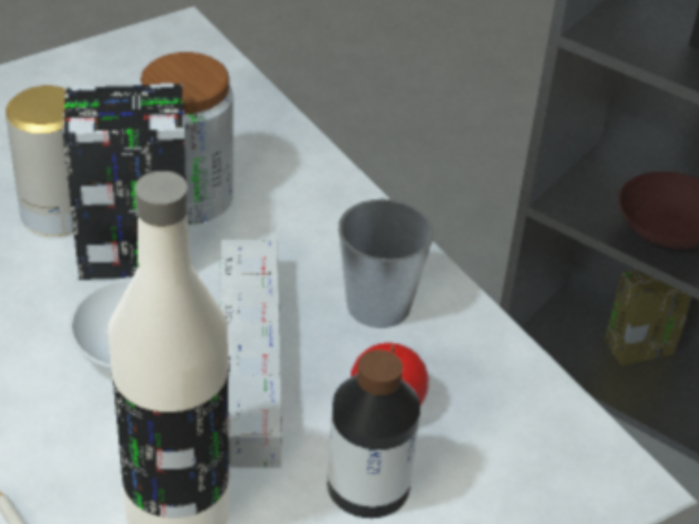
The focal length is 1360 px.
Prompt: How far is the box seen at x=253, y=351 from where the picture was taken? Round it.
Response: 41 inches.

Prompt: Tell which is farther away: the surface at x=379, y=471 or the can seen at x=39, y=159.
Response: The can seen at x=39, y=159.

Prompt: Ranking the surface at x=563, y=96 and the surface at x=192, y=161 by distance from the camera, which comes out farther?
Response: The surface at x=563, y=96.

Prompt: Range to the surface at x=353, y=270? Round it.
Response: 43 inches.

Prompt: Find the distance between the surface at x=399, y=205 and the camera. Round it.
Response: 44 inches.

